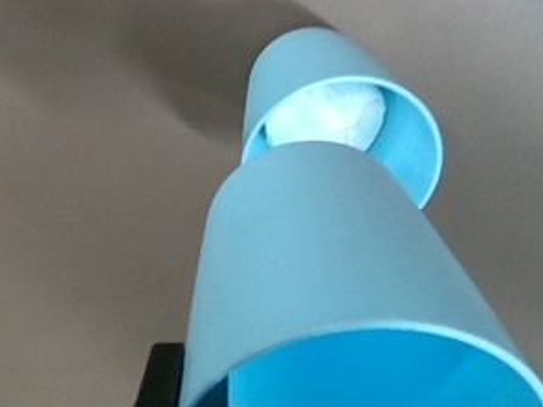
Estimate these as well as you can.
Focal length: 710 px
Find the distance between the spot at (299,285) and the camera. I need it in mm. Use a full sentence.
From the look of it, the spot at (299,285) is 139 mm from the camera.
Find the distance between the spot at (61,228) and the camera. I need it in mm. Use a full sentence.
From the look of it, the spot at (61,228) is 366 mm from the camera.
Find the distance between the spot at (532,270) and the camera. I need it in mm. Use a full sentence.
From the look of it, the spot at (532,270) is 413 mm from the camera.
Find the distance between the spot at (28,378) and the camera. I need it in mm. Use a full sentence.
From the look of it, the spot at (28,378) is 422 mm from the camera.
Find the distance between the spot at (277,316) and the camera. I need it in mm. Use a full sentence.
From the look of it, the spot at (277,316) is 133 mm from the camera.
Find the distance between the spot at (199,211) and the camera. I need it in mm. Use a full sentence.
From the look of it, the spot at (199,211) is 369 mm from the camera.
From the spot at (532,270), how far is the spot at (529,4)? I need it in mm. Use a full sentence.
The spot at (532,270) and the spot at (529,4) are 158 mm apart.
